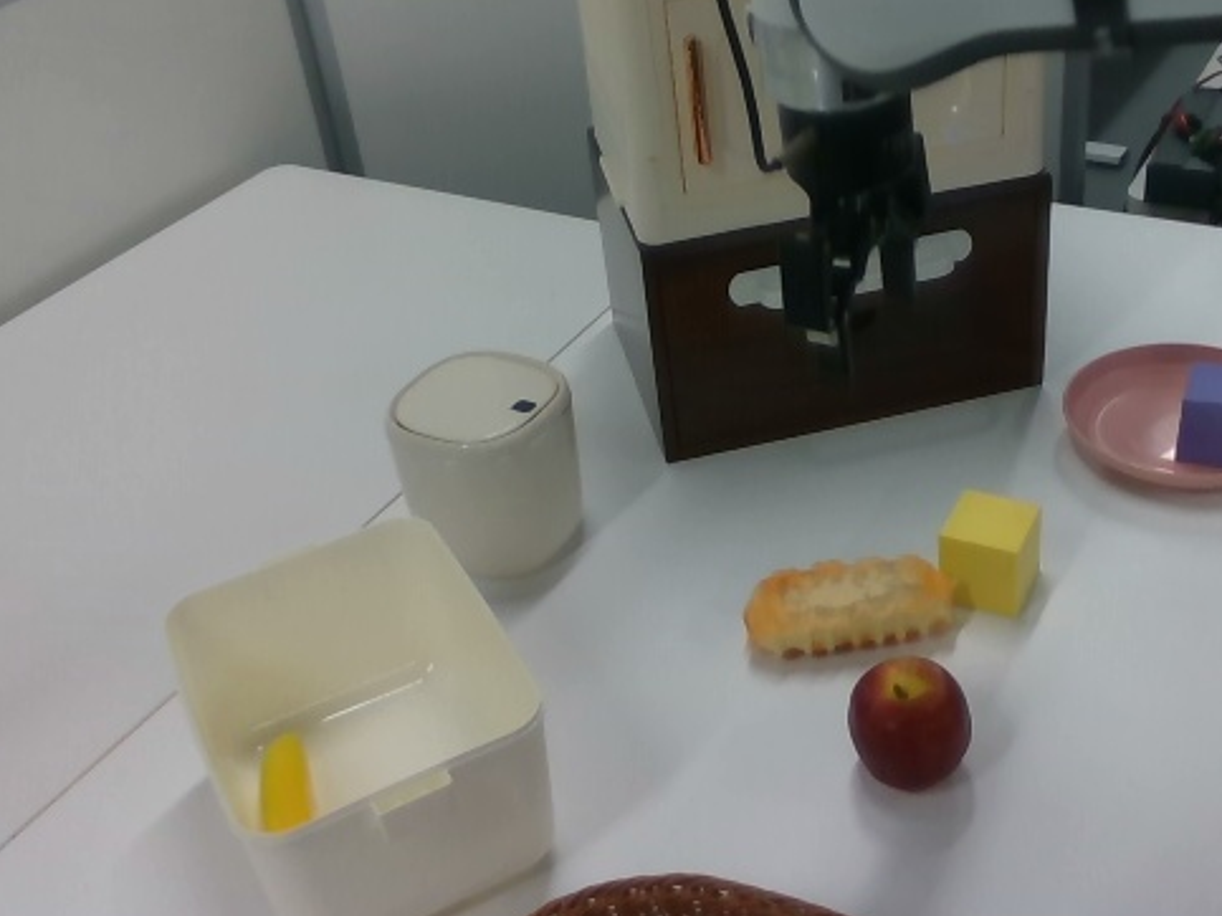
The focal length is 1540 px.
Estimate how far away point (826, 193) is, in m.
0.861
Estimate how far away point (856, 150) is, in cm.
84.2
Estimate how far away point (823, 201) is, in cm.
86.5
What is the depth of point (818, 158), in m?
0.849
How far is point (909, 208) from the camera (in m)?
0.928
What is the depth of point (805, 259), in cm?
85.3
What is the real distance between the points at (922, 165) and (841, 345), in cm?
12.9
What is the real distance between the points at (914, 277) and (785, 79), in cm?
19.5
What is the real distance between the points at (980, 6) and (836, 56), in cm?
7.5
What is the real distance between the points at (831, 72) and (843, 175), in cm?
6.6
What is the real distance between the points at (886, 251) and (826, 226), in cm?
11.4
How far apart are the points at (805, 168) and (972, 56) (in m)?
0.197
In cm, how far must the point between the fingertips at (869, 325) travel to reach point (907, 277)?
4.5
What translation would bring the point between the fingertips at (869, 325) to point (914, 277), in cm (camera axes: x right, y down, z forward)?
3.0, -3.1, 1.9
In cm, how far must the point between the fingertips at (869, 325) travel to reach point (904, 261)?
4.9
